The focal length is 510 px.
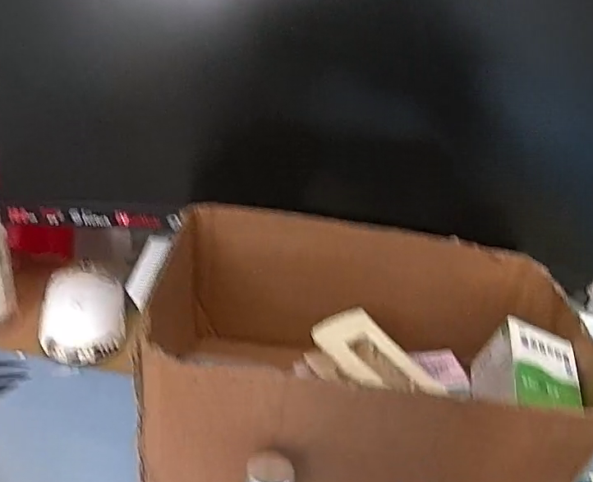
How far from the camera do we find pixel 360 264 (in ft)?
1.080

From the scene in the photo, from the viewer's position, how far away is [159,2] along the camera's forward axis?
25.5cm

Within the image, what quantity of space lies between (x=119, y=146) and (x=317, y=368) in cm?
17.5

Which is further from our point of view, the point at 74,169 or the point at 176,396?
the point at 74,169

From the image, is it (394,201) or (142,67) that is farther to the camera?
(394,201)

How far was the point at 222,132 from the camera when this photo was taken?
0.296 meters

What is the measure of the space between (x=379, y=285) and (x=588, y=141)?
0.593 feet

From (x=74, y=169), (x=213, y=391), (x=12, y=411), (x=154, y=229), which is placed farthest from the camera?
(x=154, y=229)

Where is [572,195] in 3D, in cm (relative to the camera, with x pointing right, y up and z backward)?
(19.4, 4.1, -31.8)

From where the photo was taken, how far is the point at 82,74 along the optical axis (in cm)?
27.1

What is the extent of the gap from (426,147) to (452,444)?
0.588 feet

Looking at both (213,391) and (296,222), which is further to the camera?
(296,222)

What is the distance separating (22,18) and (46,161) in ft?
0.315

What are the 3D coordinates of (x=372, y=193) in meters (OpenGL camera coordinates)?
(0.048, 0.030, -0.317)

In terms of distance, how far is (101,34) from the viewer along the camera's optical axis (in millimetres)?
261

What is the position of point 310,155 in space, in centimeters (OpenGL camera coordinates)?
(1.0, 5.1, -30.5)

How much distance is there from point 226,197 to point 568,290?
0.266 metres

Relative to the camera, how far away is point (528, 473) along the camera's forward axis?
20.0 cm

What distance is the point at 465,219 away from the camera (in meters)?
0.327

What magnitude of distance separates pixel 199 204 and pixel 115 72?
0.320 feet

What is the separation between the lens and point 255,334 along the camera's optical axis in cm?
35.2

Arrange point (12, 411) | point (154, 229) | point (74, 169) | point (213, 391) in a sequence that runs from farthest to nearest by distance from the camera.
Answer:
point (154, 229), point (74, 169), point (12, 411), point (213, 391)

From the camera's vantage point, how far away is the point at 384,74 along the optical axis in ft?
0.925
